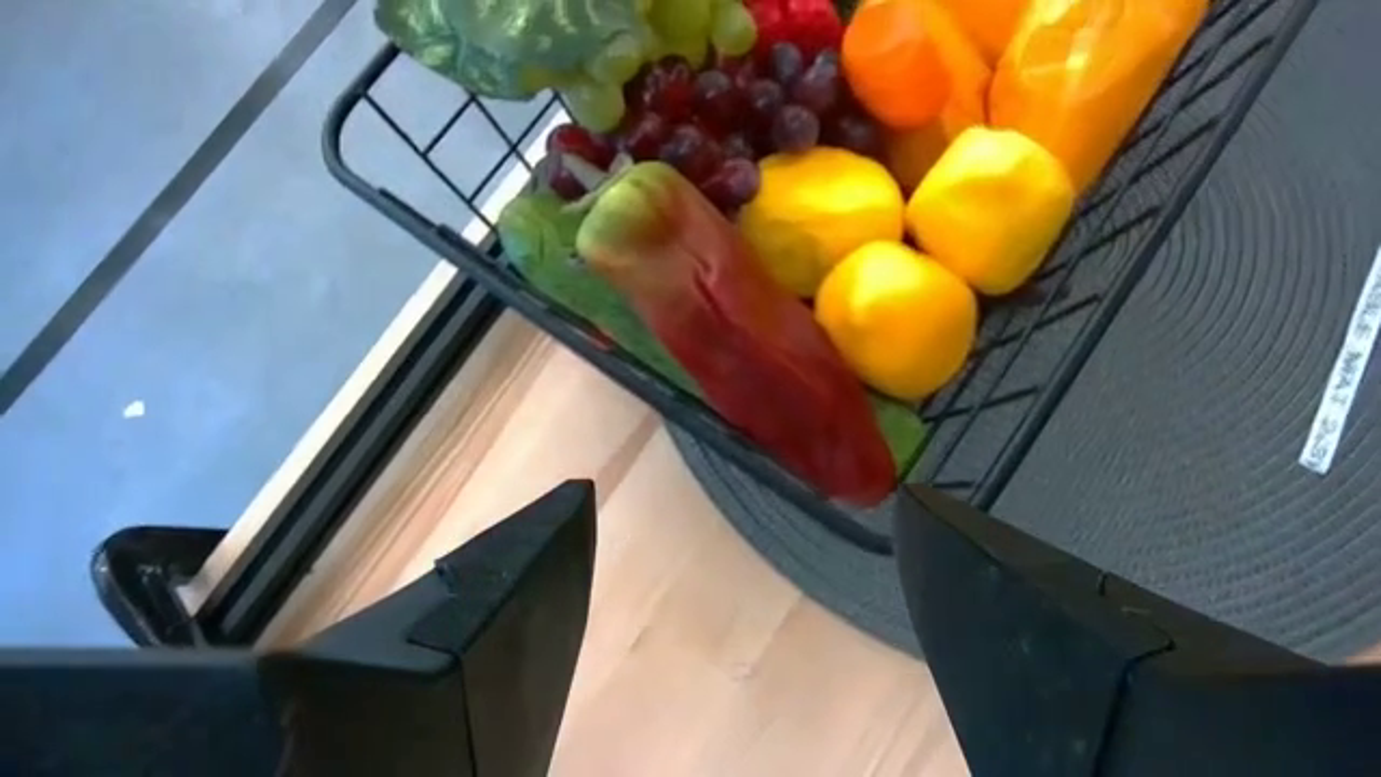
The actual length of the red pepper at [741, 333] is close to thirteen centimetres.
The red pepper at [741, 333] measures four centimetres across.
